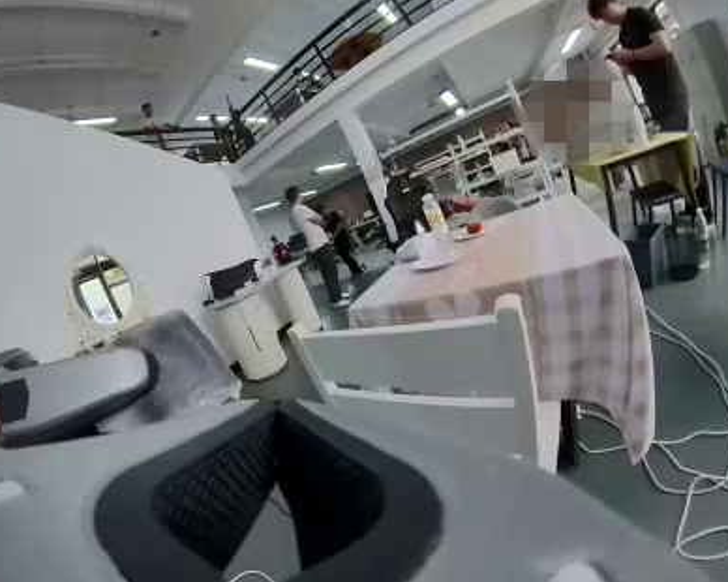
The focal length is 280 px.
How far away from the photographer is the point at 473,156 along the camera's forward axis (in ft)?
11.43

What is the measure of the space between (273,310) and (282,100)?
11.129 feet

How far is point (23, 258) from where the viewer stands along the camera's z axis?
39.89 inches

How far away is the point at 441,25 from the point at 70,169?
4.16 m

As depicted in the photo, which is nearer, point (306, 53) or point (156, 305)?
point (156, 305)

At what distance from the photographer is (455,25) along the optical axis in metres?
2.59

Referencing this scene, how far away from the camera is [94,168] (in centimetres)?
150.8

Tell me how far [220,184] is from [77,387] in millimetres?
3170

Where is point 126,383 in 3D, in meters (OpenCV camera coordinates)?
(-0.103, 0.047, 0.098)

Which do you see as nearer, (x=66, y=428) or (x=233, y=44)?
(x=66, y=428)

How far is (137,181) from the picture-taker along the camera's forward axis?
6.065 feet

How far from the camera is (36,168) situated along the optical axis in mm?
1075

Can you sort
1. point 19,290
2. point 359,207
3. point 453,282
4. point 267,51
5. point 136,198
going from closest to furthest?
point 453,282 → point 19,290 → point 136,198 → point 267,51 → point 359,207

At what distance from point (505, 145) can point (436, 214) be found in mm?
3018

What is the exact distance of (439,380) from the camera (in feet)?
1.28

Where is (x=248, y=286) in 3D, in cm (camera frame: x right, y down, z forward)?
(-92.8, -2.6, 218.5)

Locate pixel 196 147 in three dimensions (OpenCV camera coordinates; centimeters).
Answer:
(-279.8, -250.9, 392.7)

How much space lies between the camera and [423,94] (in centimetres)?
420.1

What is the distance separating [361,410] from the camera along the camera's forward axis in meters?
0.51

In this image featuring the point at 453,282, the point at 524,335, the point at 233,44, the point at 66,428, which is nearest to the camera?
the point at 66,428

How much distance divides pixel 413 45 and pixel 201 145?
12.210 feet

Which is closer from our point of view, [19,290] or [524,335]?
[524,335]

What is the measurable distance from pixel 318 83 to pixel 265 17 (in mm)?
1457
